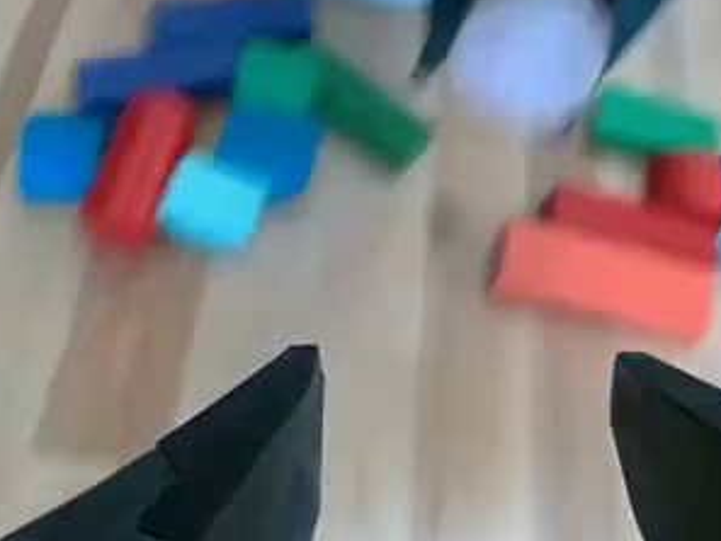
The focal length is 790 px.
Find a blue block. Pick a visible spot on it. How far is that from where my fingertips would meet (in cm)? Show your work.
Where the fingertips would meet: at (475, 381), depth ≈ 10.9 cm
Blue block: at (273, 141), depth ≈ 32.9 cm
Ahead = object depth − fingertip depth = 32.9 − 10.9 = 22.0 cm
Right of the fingertips ≈ -6.3 cm
Down from the fingertips ≈ -6.3 cm
Distance = √(ahead² + right² + down²) = √(22.0² + (-6.3)² + (-6.3)²) = 23.7 cm
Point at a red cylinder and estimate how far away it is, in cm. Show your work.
Location: (154, 134)
Opposite edges: (109, 245), (169, 91)
Size in the image = √((169 − 109)² + (245 − 91)²) = 165 px
Actual size ≈ 6.8 cm
Depth = focal length × actual size / size in the image = 790 × 6.8 / 165 = 32.6 cm
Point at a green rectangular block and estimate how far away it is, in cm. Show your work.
Location: (644, 124)
Opposite edges: (597, 111), (717, 141)
Size in the image = √((717 − 597)² + (141 − 111)²) = 124 px
Actual size ≈ 6.0 cm
Depth = focal length × actual size / size in the image = 790 × 6.0 / 124 = 38.2 cm
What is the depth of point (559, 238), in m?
0.336
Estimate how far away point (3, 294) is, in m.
0.301
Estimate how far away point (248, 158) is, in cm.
32.4
